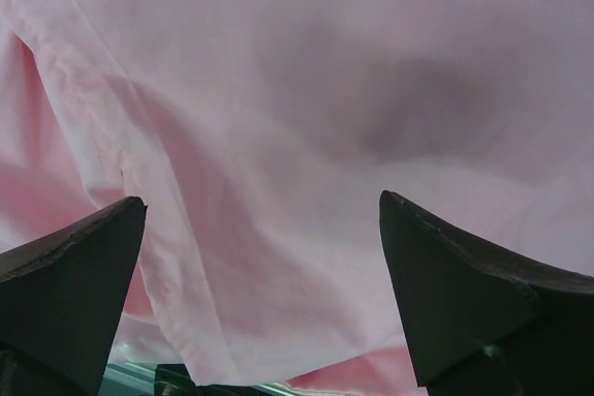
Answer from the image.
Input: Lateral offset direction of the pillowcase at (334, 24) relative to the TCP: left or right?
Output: right
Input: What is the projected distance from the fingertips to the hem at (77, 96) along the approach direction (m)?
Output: 0.058
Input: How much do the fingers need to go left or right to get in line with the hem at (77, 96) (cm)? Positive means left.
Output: +8.5
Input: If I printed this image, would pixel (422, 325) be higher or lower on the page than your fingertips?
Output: Lower
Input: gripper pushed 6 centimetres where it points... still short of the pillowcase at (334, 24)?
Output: No
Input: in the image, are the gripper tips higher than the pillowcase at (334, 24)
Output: No
